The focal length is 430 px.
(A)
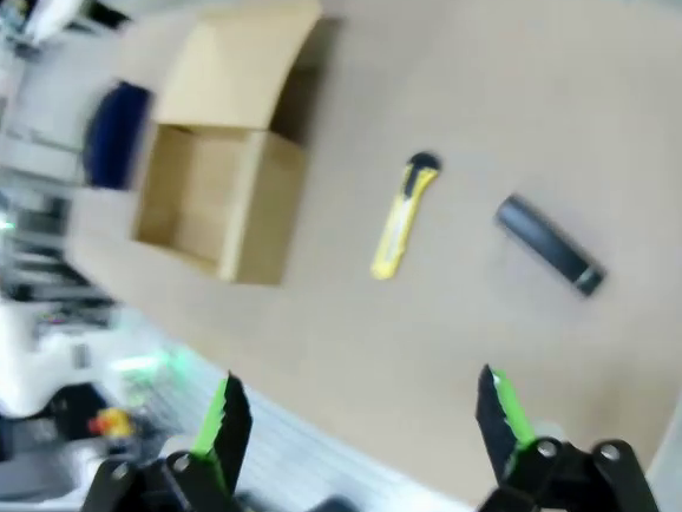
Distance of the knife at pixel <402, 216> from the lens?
0.467 m

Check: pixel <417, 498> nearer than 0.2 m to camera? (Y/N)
N

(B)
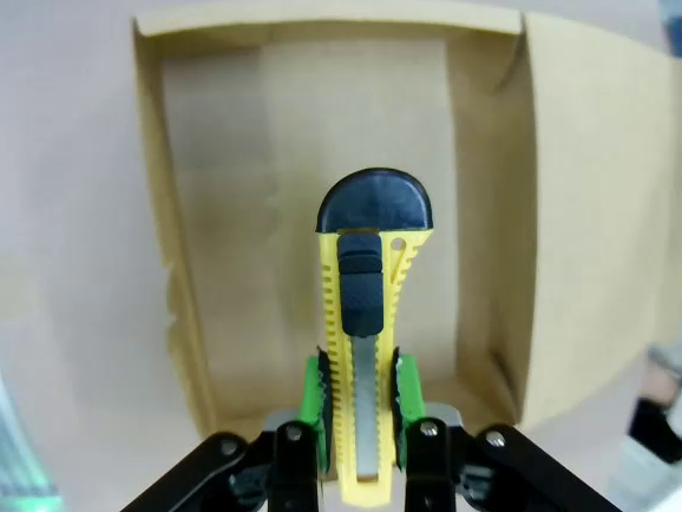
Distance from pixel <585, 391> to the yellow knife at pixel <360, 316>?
0.218 m

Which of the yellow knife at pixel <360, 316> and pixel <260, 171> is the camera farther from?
pixel <260, 171>

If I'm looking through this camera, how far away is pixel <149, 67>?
0.175 m

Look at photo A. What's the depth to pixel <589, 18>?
0.366 m

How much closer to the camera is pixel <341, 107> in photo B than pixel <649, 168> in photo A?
0.081 m

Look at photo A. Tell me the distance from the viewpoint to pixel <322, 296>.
0.524 m

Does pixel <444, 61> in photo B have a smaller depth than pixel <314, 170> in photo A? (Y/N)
Y

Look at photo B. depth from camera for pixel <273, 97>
0.242 m

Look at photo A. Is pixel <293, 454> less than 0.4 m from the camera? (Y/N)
N

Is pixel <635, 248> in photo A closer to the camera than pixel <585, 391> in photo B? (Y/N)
N

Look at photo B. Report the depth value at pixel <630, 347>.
0.271 m

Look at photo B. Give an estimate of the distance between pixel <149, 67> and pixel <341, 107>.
0.119 m

